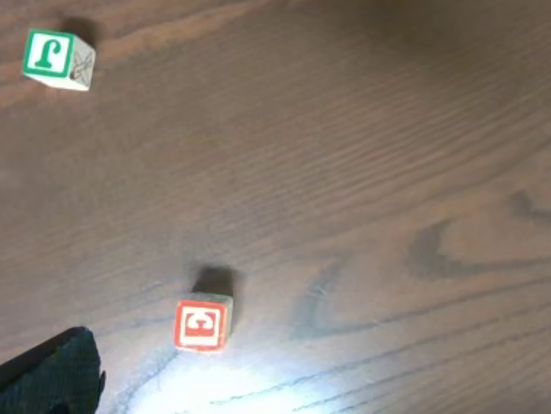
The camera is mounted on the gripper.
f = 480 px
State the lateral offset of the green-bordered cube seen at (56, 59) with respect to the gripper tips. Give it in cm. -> 17.0 to the left
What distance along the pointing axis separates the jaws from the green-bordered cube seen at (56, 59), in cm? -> 23.1
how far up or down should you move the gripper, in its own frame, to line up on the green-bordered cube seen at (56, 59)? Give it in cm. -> 2.3 up
